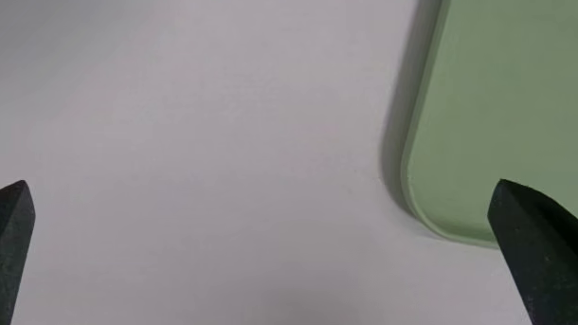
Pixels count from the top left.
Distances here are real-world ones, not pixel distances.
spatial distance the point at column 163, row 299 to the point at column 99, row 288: 2.9 cm
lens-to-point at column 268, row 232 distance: 28.3 cm
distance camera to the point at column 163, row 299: 27.3 cm
